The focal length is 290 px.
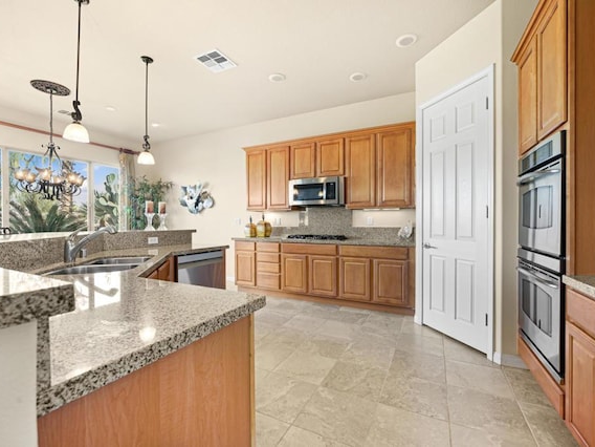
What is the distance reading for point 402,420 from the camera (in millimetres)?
1647

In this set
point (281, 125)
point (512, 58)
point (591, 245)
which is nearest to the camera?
point (591, 245)

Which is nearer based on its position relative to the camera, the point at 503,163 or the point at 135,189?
the point at 503,163

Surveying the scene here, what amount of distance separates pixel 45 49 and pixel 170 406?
12.3ft

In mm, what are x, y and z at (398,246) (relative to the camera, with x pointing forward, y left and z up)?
(3384, -1199, -267)

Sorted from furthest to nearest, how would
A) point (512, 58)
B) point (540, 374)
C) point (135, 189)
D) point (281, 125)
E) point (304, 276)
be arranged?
point (135, 189), point (281, 125), point (304, 276), point (512, 58), point (540, 374)

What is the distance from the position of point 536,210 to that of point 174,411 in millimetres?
2186

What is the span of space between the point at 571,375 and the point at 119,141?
7.14m

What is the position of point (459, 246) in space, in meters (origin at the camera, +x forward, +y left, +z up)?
(2.58, -1.47, -0.21)

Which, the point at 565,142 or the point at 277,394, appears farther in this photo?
the point at 277,394

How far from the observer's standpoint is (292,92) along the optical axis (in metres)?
3.90

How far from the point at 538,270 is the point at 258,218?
4.04 m

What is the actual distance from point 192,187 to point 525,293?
5.47 m

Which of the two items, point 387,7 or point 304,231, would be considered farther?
point 304,231

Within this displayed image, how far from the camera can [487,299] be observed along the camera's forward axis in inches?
91.6

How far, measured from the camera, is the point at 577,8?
1.45 meters

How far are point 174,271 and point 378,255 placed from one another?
2285mm

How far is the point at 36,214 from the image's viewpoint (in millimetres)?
4733

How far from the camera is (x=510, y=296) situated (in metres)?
2.21

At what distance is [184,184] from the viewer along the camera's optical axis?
5996 mm

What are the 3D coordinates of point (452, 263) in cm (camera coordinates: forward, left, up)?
(266, -145, -38)

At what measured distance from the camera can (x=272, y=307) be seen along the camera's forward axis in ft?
12.4

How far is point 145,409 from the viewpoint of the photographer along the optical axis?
678mm
